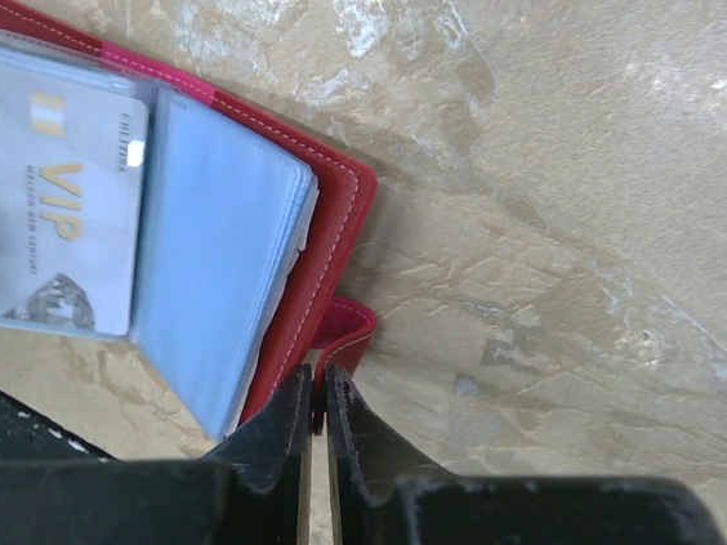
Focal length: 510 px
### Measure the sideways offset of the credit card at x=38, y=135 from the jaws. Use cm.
The left/right displacement of the credit card relative to the tool tip is 8.0 cm left.

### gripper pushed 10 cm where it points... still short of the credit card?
No

